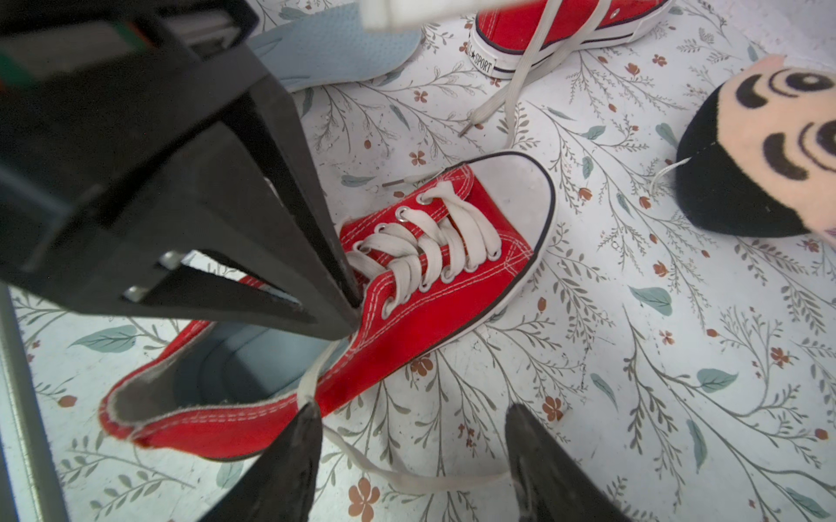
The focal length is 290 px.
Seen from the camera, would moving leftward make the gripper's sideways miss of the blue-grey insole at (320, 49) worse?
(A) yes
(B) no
B
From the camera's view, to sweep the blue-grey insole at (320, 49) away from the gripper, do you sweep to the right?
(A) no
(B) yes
A
